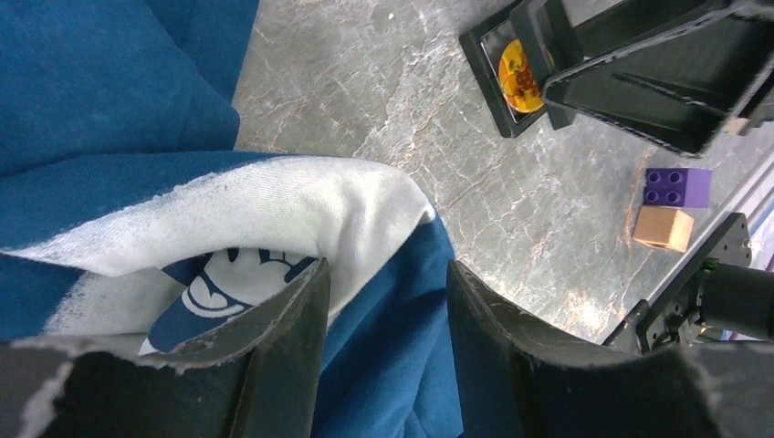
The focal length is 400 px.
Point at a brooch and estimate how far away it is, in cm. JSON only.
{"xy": [516, 78], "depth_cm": 23.3}
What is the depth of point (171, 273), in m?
0.15
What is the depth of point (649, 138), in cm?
19.4
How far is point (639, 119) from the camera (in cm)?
19.8
